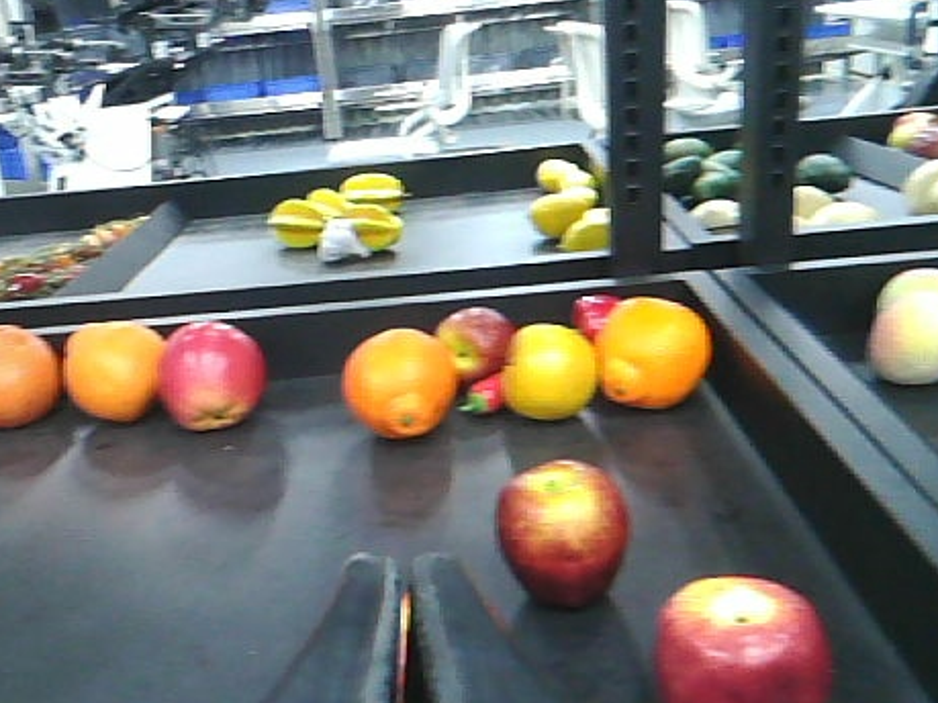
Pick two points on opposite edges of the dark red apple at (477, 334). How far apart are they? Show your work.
Real size ≈ 6.5 cm
Endpoints: (464, 308), (496, 370)
Size in the image = √((496 - 464)² + (370 - 308)²) = 70 px
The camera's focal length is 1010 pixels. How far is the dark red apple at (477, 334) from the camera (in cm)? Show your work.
Distance from the camera = focal length × real size / size in the image = 1010 × 6.5 / 70 = 93.8 cm
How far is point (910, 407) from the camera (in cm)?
82.0
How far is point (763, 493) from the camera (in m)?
0.715
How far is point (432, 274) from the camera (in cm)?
108.6
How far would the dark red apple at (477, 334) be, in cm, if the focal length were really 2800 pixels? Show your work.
Distance from the camera = focal length × real size / size in the image = 2800 × 6.5 / 70 = 260.0 cm
